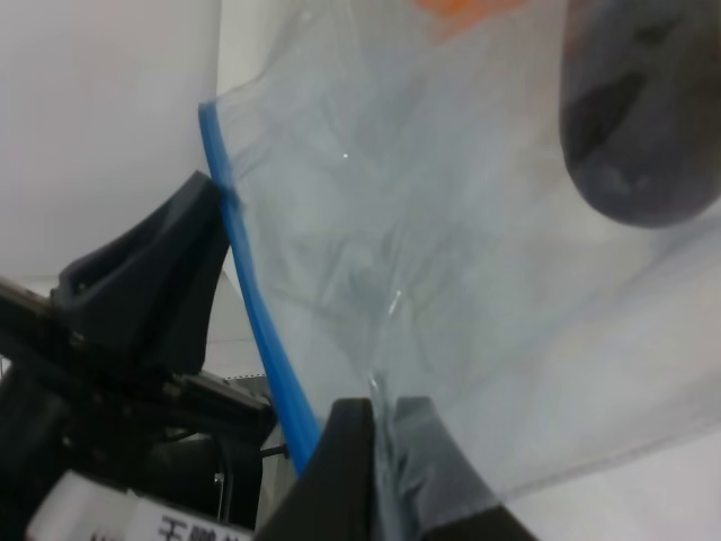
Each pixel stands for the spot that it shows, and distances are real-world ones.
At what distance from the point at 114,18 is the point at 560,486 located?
2.354 feet

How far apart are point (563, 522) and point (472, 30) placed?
9.15 inches

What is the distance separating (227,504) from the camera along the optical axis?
598 millimetres

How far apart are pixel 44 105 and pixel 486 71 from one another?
65.2 cm

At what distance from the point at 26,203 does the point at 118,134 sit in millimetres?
150

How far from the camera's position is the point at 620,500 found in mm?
261

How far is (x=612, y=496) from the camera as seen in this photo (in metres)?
0.265

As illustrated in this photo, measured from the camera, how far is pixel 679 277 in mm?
240

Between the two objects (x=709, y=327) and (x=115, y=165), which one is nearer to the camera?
(x=709, y=327)

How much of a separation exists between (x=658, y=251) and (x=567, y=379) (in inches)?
2.63

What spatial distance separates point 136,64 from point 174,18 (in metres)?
0.070

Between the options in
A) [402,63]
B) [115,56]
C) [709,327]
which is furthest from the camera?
[115,56]

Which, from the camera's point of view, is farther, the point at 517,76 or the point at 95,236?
the point at 95,236

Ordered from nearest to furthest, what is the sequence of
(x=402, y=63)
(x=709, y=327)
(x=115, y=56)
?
1. (x=709, y=327)
2. (x=402, y=63)
3. (x=115, y=56)

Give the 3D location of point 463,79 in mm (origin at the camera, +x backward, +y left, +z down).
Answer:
(-345, -53, -99)

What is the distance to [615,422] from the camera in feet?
0.853

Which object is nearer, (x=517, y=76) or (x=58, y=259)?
(x=517, y=76)

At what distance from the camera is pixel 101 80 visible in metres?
0.810

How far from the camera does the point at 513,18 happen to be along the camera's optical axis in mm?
309

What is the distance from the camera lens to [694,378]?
23.2cm

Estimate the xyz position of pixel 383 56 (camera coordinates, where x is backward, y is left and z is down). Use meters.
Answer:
(-0.428, -0.016, -0.137)

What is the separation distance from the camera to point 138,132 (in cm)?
84.8

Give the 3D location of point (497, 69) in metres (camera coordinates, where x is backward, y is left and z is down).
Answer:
(-0.323, -0.066, -0.097)
